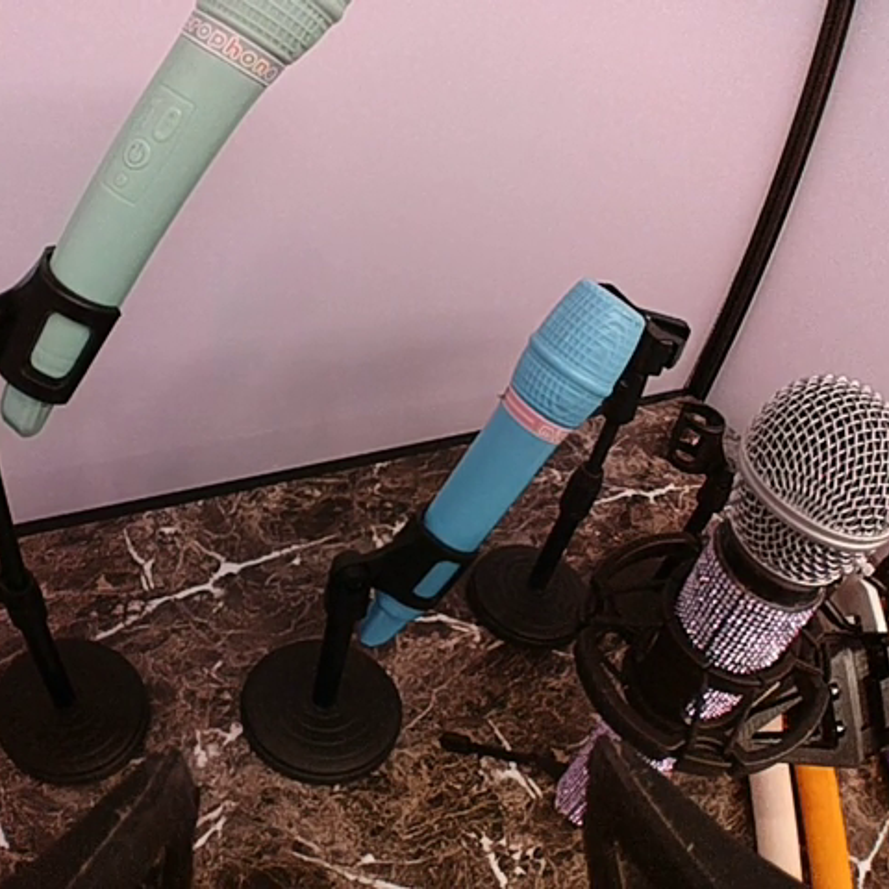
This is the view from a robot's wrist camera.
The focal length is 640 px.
[request] If this image were split down the middle into two tiles, which tile would lack the part of the black tripod stand located at [71, 712], right or left?
1: right
2: left
[reply] 1
[request] If someone blew on the black tripod stand located at [71, 712] from the side facing the middle of the photo, which way would it drift in the image, left or right?
1: right
2: left
[reply] 2
